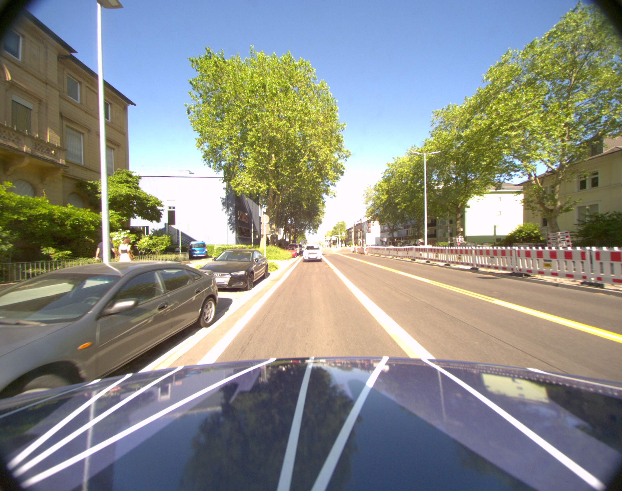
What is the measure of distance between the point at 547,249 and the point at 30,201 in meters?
36.3

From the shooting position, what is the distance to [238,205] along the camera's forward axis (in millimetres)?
36140

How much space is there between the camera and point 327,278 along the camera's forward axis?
1096 cm

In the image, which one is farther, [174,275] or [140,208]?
[140,208]

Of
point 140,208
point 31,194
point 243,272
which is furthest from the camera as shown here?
point 140,208

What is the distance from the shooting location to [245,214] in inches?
1533

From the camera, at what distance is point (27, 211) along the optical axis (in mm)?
8130

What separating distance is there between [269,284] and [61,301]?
24.8 feet

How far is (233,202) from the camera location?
34.5m

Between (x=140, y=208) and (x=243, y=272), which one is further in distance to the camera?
(x=140, y=208)

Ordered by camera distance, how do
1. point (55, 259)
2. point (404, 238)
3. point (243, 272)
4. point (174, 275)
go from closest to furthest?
point (174, 275)
point (243, 272)
point (55, 259)
point (404, 238)

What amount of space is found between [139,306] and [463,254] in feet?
43.2

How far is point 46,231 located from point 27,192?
386 centimetres

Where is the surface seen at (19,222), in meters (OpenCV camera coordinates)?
(-10.43, -0.91, 7.79)

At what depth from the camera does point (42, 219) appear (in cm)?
845

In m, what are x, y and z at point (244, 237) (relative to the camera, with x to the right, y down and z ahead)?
(-12.05, -1.84, 38.99)

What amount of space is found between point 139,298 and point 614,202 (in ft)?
121

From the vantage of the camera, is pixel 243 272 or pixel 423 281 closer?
pixel 243 272

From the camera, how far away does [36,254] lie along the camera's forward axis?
360 inches

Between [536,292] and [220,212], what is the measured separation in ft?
117

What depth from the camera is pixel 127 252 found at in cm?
855

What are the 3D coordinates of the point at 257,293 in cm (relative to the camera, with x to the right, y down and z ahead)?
(-202, 168, 810)

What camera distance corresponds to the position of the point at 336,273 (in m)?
12.5
